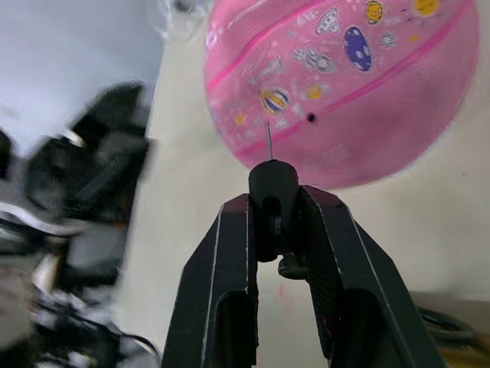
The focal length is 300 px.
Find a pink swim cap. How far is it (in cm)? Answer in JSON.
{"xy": [356, 83], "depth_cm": 17.0}
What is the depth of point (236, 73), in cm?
19.2
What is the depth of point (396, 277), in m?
0.061
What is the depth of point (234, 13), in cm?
17.3
